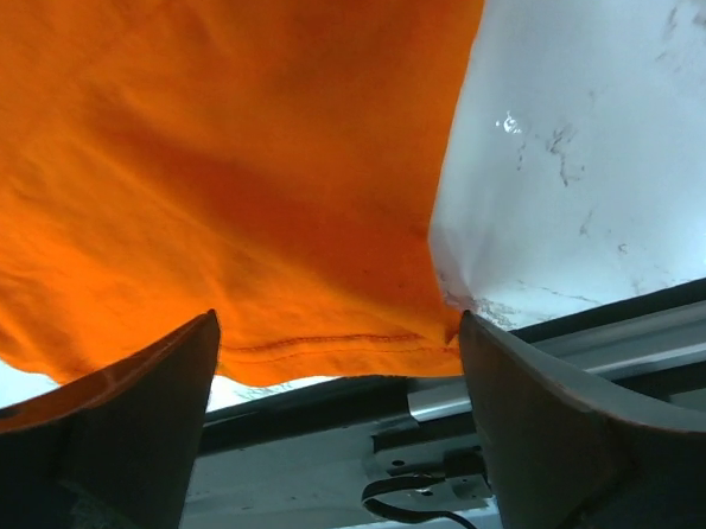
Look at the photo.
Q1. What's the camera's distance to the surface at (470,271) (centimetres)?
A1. 15 cm

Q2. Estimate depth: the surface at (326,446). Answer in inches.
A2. 9 in

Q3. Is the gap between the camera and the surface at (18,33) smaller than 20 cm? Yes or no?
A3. yes

